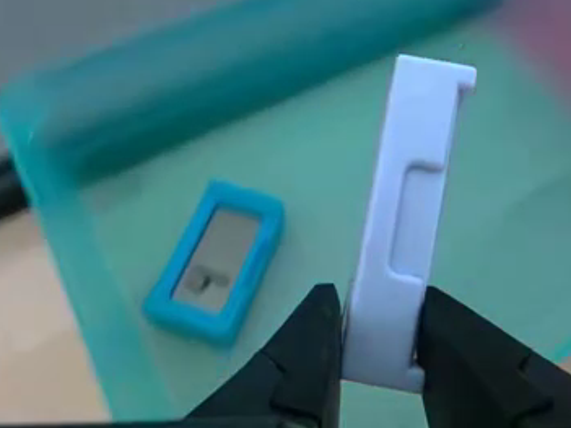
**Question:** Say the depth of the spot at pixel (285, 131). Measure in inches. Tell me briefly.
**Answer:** About 10.6 in from the camera.

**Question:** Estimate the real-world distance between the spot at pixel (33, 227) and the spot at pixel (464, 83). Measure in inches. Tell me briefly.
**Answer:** 8.4 in or so.

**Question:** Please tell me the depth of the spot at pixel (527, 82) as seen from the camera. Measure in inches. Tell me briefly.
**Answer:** I'd estimate 11.0 in.

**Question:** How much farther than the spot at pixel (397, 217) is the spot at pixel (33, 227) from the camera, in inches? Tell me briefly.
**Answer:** 5.9 in behind.

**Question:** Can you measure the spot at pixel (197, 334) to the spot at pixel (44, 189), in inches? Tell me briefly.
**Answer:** About 3.4 in, straight-line.

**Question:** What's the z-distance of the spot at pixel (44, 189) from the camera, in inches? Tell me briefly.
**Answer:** Around 8.7 in.

